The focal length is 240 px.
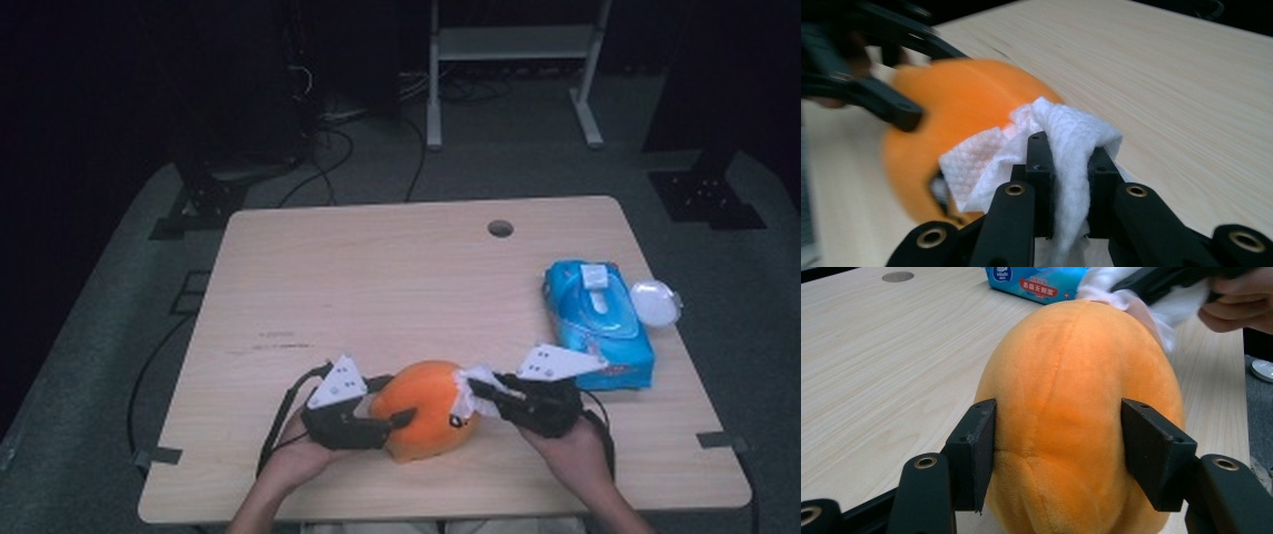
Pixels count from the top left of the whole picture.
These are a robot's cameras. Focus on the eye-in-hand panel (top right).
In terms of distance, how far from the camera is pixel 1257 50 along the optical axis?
13.65 inches

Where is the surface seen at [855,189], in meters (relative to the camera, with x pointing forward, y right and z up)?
(0.211, -0.159, -0.050)

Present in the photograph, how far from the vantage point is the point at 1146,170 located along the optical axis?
211 millimetres

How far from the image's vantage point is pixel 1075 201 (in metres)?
0.076

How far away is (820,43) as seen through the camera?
0.455 feet

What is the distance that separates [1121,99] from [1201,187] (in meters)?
0.126

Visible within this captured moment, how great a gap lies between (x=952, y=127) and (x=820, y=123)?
0.877 feet

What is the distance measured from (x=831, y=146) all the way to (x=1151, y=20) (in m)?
0.515

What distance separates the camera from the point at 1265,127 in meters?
0.241

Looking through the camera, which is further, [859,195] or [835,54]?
[859,195]

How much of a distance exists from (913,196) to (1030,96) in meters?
0.072

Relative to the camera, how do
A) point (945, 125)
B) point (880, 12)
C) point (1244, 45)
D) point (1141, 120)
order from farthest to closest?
1. point (1244, 45)
2. point (1141, 120)
3. point (880, 12)
4. point (945, 125)

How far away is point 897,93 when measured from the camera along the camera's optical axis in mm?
123

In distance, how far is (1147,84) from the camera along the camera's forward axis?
0.302 meters

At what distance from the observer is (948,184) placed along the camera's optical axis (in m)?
0.097

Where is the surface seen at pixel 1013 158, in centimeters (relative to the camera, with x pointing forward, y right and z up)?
(9.5, -0.9, -1.0)

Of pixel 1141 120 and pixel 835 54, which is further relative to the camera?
pixel 1141 120
